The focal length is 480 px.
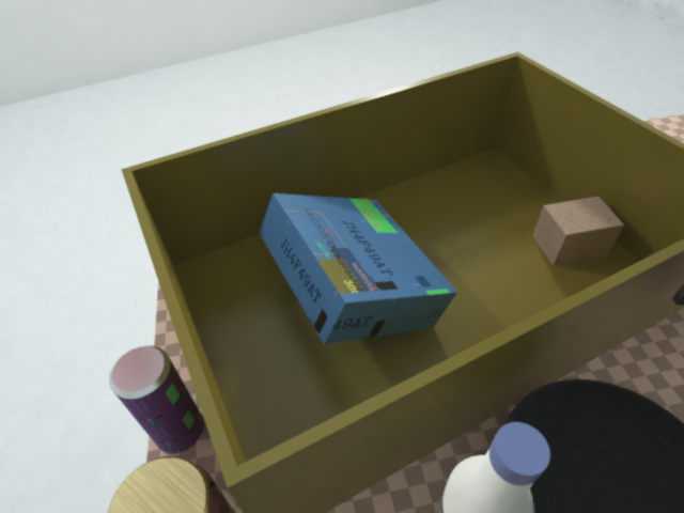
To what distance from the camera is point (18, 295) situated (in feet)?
5.79

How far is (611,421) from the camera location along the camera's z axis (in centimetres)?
48.8

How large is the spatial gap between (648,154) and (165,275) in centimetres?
58.7

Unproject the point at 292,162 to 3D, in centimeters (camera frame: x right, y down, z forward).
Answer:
(-6.9, -13.0, 66.2)

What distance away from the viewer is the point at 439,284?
56.3 centimetres

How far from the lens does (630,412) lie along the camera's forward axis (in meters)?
0.48

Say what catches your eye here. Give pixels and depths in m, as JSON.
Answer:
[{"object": "box", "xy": [576, 230], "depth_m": 0.621}, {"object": "can", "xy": [157, 398], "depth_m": 0.420}, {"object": "bottle", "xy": [498, 475], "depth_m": 0.276}]

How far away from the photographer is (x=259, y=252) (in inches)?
27.35

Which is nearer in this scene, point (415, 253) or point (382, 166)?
point (415, 253)

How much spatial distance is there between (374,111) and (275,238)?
239mm

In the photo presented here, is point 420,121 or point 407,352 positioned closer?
point 407,352

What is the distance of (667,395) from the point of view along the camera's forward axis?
0.53 metres

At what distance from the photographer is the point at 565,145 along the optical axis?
2.324 ft

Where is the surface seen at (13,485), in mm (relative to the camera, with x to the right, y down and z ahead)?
(-898, 627, 1307)

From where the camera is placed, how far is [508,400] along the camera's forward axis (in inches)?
19.86

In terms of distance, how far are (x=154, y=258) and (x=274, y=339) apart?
191mm

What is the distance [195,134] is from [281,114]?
18.26 inches

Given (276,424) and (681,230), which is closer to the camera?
(276,424)
